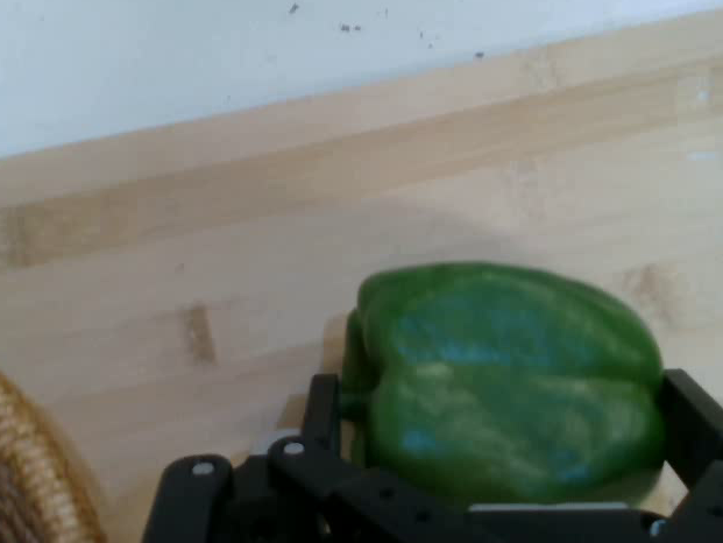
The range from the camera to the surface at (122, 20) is 29.6 centimetres.
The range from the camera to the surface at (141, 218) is 24.8 centimetres.
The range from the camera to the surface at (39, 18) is 29.6 centimetres.
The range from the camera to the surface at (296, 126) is 26.2 centimetres.
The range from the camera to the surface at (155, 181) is 25.3 centimetres.
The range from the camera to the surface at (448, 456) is 16.0 centimetres.
